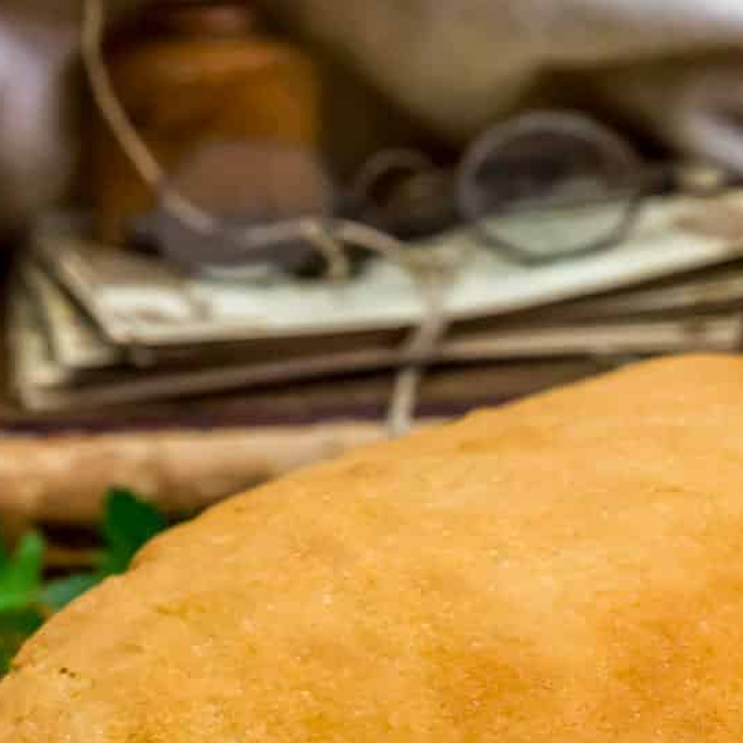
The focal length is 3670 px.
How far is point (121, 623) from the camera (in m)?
0.530
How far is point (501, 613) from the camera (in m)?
0.523
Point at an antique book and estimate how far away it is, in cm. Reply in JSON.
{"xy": [154, 446], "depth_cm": 68.0}
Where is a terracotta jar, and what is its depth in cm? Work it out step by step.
Position in the image: (199, 108)
Edge pixels: (89, 200), (283, 40)
Size in pixels = sqrt((283 - 89)^2 + (200 - 40)^2) = 251 px
Physical size: about 4.9 cm
Depth = focal length * physical size / size in pixels = 3670 * 4.9 / 251 = 71.6 cm
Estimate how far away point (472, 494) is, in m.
0.549
